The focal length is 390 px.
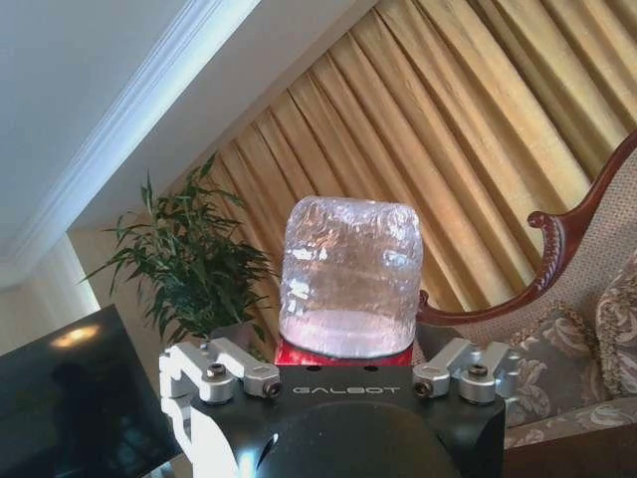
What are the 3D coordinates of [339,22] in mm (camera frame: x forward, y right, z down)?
(2135, 141, -1206)

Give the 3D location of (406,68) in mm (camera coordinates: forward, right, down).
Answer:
(2123, 505, -947)

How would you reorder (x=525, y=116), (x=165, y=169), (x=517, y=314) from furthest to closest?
(x=165, y=169) > (x=525, y=116) > (x=517, y=314)

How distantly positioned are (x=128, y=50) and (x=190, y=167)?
107.2cm

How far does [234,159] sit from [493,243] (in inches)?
70.62

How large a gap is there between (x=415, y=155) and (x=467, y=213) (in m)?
0.42

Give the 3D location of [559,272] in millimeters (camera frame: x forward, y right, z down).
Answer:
(1427, 907, 116)

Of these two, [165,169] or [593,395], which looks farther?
[165,169]

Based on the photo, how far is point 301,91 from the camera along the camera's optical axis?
246.1 cm

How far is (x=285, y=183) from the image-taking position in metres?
2.61

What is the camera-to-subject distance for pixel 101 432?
2100mm

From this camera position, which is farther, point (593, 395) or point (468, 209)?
point (468, 209)

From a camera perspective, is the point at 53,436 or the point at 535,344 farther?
the point at 53,436

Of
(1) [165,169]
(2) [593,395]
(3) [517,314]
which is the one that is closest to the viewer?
(2) [593,395]

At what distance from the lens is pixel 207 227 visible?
2251 mm

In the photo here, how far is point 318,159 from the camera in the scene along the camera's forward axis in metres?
2.46

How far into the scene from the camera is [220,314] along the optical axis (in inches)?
81.24

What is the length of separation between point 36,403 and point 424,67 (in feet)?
8.94

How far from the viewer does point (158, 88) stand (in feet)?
6.33

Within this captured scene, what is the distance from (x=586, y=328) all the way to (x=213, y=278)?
1622mm

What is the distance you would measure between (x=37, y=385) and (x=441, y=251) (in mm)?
2302

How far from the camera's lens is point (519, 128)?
189.0 cm

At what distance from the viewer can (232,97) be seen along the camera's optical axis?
221.5 cm
